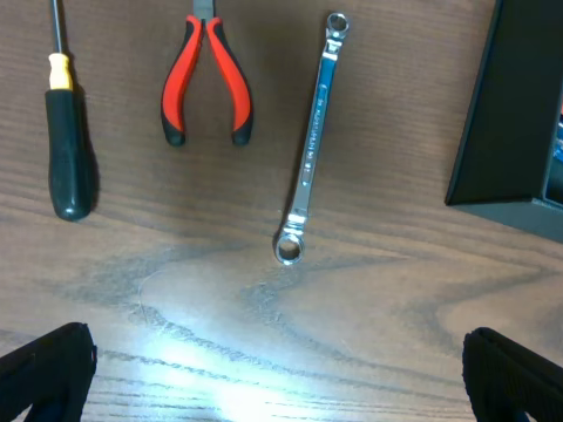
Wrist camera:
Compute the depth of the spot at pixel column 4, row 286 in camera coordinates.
Maybe 22.4 centimetres.
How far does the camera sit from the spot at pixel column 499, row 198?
It's 20.9 centimetres away.
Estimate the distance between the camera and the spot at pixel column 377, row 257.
Maybe 25.3 centimetres.
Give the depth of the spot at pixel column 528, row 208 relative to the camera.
Around 19.8 centimetres.
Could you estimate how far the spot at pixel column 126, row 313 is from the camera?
The depth is 23.2 centimetres.
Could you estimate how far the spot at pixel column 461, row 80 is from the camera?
26.7 centimetres from the camera.
